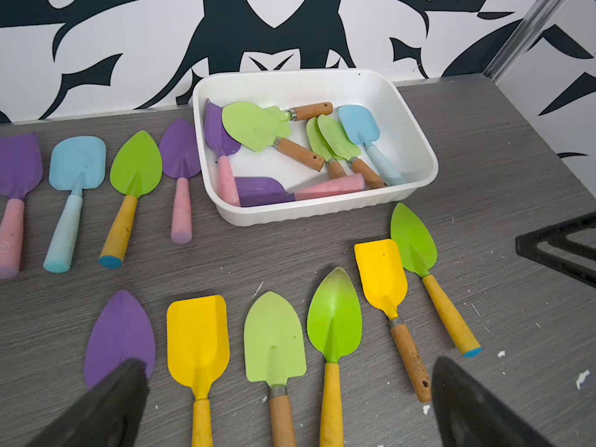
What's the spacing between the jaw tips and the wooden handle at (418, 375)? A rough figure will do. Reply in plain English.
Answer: The distance separating the wooden handle at (418, 375) from the fingertips is 32 centimeters.
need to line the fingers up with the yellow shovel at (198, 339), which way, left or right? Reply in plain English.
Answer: Measured against the claw, the yellow shovel at (198, 339) lies left.
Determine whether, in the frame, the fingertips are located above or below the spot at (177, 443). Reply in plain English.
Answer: In the frame, the fingertips are above the spot at (177, 443).
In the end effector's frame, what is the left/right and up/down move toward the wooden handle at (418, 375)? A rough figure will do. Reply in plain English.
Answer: To center the wooden handle at (418, 375) on the tool axis, the gripper moves 16 centimeters to the right and 22 centimeters down.
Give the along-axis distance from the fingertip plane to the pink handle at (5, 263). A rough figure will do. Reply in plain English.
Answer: The axial distance from the jaws to the pink handle at (5, 263) is 21 centimeters.
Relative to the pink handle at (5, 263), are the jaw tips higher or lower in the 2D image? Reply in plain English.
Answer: In the 2D image, the jaw tips appear lower than the pink handle at (5, 263).
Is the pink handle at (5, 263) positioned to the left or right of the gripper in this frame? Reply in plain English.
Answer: With respect to the fingers, the pink handle at (5, 263) is located on the left.
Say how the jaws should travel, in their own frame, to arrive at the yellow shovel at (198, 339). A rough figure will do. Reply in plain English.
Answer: The fingertips will meet the yellow shovel at (198, 339) after a gripper-frame move of 9 centimeters to the left, 19 centimeters down and 17 centimeters forward.
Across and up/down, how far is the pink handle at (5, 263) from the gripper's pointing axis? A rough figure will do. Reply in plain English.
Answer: Aligning the claw with the pink handle at (5, 263) in the gripper's own frame takes 31 centimeters to the left and 11 centimeters down.
